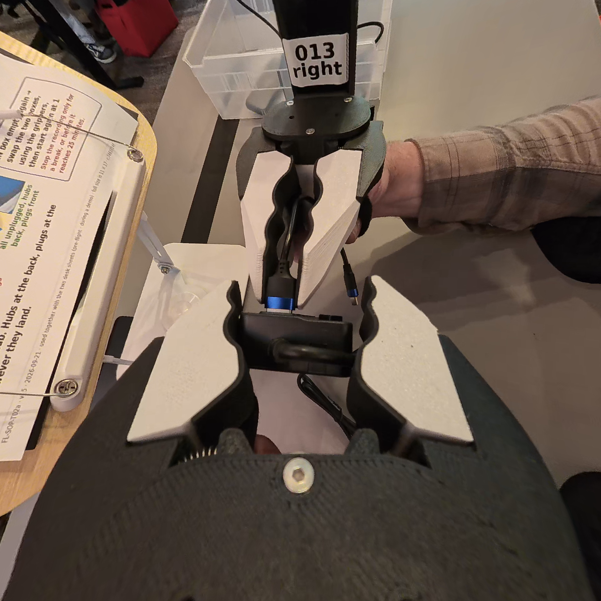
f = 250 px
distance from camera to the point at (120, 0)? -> 68.1in
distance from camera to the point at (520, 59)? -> 15.3in
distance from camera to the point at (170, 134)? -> 19.2in
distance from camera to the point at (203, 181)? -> 17.1in
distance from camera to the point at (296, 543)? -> 1.6in
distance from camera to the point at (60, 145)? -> 7.6in
